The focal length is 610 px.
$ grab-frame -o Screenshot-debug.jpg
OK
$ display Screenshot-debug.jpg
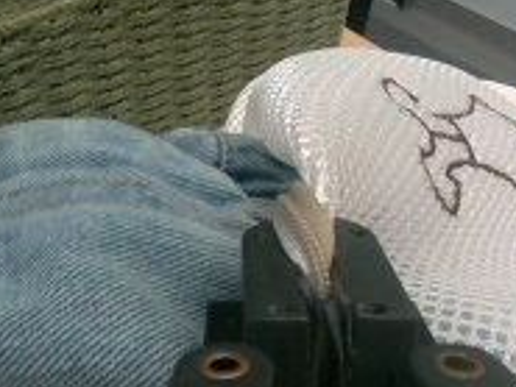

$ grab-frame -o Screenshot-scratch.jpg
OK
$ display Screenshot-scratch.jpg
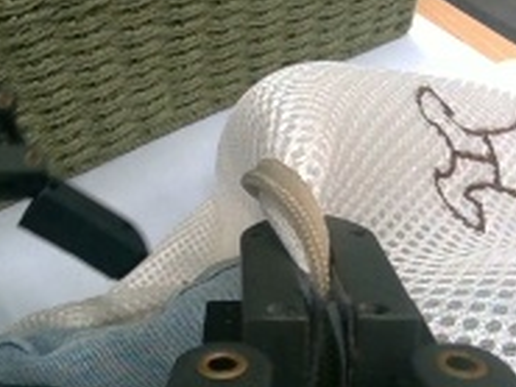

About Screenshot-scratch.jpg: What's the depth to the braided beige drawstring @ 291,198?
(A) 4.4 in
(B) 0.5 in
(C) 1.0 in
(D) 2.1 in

(A) 4.4 in

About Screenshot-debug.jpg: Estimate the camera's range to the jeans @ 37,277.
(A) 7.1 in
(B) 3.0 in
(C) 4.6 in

(C) 4.6 in

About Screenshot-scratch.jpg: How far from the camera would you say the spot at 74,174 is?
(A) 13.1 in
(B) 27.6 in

(A) 13.1 in

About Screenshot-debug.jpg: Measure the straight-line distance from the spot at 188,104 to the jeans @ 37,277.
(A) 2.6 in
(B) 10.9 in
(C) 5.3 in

(B) 10.9 in

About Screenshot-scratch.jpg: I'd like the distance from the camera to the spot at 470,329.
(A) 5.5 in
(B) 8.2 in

(A) 5.5 in

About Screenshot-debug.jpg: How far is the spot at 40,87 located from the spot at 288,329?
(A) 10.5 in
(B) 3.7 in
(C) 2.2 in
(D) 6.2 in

(A) 10.5 in

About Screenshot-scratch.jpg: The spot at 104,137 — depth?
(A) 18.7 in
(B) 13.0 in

(B) 13.0 in

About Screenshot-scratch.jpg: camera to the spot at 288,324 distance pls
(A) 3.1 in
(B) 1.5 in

(A) 3.1 in

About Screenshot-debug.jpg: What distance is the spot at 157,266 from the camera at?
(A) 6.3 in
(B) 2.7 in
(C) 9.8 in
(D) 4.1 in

(D) 4.1 in

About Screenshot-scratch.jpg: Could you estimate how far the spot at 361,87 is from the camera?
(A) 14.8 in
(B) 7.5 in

(B) 7.5 in

